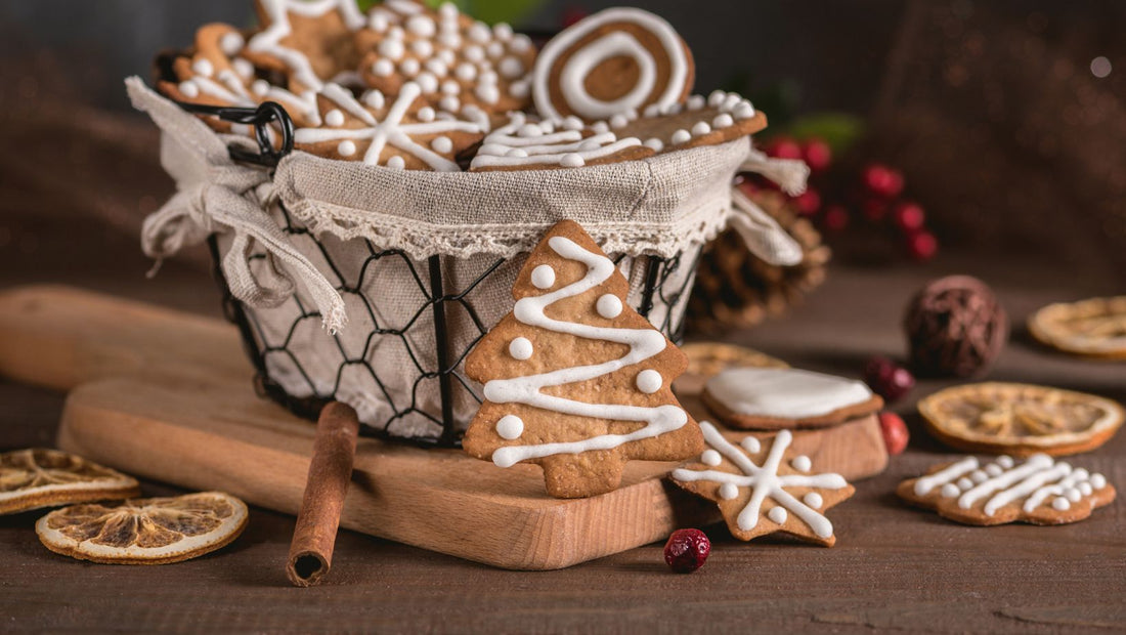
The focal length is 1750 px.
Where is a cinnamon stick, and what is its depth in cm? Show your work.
Position in the image: (325, 495)
Edges: (304, 585), (345, 405)
Apparent size = √((345 - 304)² + (585 - 405)²) = 185 px
Real size ≈ 6.2 cm
Depth = focal length · real size / apparent size = 1750 · 6.2 / 185 = 58.6 cm
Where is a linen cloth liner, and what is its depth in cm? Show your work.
Position in the image: (425, 229)
Edges: (148, 252), (779, 229)
Apparent size = √((779 - 148)² + (252 - 229)²) = 631 px
Real size ≈ 21.9 cm
Depth = focal length · real size / apparent size = 1750 · 21.9 / 631 = 60.7 cm
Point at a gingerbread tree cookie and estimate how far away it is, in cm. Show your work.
Position in the image: (576, 374)
Edges: (548, 233), (599, 494)
Apparent size = √((599 - 548)² + (494 - 233)²) = 266 px
Real size ≈ 8.7 cm
Depth = focal length · real size / apparent size = 1750 · 8.7 / 266 = 57.2 cm
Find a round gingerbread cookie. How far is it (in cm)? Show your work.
Position in the image: (612, 67)
Edges: (532, 82), (690, 52)
Apparent size = √((690 - 532)² + (82 - 52)²) = 161 px
Real size ≈ 6.4 cm
Depth = focal length · real size / apparent size = 1750 · 6.4 / 161 = 69.6 cm
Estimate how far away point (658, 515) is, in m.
0.60
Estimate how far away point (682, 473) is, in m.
0.61
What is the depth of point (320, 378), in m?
0.66
